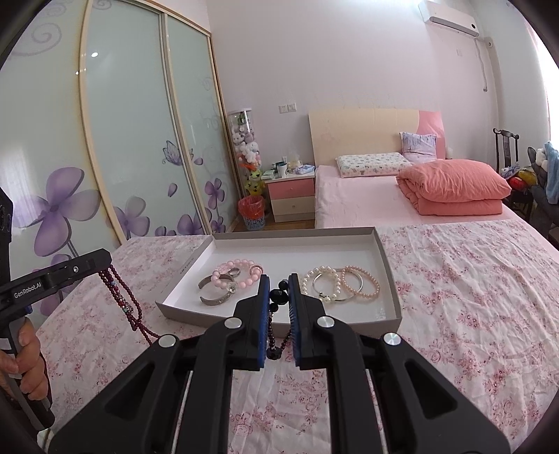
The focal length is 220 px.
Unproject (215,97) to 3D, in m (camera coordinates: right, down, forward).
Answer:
(-0.661, -1.349, 1.894)

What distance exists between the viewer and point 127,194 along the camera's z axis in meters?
0.955

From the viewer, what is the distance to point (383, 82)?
64.59 inches

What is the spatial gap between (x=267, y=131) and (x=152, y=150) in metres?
1.298

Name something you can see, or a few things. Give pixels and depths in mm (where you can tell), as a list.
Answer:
- dark red bead strand (121, 300)
- shallow grey cardboard tray (388, 272): 259 mm
- pink floral bedspread (472, 297)

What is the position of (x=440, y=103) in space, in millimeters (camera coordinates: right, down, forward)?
(1768, -1354, 1565)

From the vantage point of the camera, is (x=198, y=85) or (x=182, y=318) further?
(x=198, y=85)

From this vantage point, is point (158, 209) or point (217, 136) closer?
point (158, 209)

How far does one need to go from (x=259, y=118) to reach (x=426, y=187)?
5.813 ft

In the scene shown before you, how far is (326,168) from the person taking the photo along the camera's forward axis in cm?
199.5

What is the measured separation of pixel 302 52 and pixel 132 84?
5.373 ft

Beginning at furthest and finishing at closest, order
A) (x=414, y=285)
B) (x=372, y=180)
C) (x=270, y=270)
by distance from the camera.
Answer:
(x=372, y=180)
(x=270, y=270)
(x=414, y=285)

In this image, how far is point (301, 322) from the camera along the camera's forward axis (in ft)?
0.267

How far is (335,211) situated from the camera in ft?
3.964

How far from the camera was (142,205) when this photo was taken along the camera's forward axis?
1.078 metres

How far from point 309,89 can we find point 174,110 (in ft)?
4.335

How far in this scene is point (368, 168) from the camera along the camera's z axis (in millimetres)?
1625

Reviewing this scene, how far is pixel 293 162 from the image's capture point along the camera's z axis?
210.6 cm
